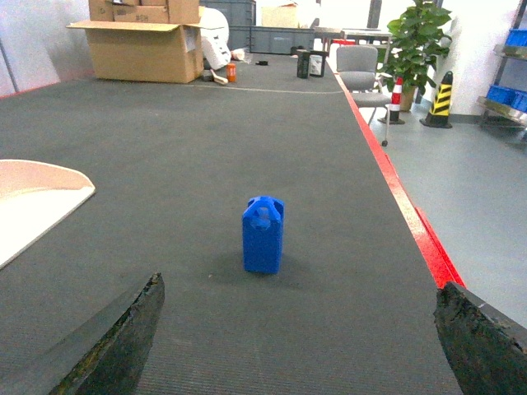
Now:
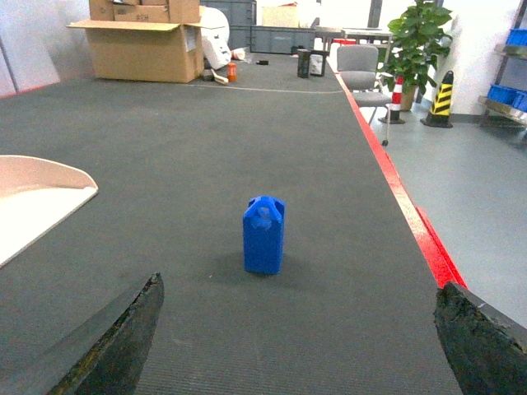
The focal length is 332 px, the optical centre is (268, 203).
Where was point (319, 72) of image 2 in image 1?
[318, 72]
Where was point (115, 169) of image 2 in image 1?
[115, 169]
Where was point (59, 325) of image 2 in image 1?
[59, 325]
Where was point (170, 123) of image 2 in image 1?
[170, 124]
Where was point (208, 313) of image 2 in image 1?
[208, 312]
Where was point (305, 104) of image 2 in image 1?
[305, 105]
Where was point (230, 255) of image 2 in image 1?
[230, 255]
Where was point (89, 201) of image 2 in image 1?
[86, 201]
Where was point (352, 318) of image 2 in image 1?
[350, 317]
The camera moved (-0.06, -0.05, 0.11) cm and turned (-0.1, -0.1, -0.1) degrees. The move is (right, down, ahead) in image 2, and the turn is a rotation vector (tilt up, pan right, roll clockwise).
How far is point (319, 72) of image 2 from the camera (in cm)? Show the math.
In image 1: (318, 72)
Lens distortion: small
With the camera's turn undone = (318, 72) rotated by (0.1, 0.1, 0.1) degrees = (319, 71)
Shift in y = 71 - 72 = -1 px, too small to triangulate
Depth by eye ~ 182.5 cm
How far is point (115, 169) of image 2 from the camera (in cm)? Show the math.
In image 1: (115, 169)
Lens distortion: small
With the camera's turn undone = (115, 169) rotated by (0.1, 0.1, 0.1) degrees = (116, 168)
Shift in x = 116 - 115 = 1 px, too small to triangulate
Depth by eye ~ 69.5 cm
